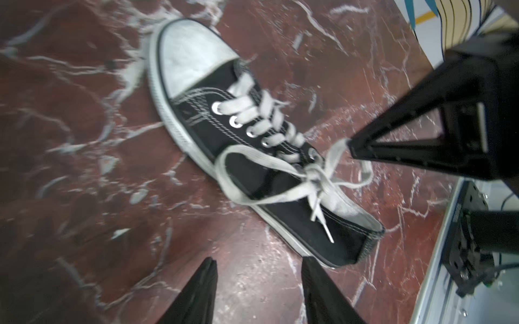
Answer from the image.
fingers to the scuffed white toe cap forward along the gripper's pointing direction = 0.102 metres
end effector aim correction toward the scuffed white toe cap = Left 0.054 metres, then up 0.097 metres
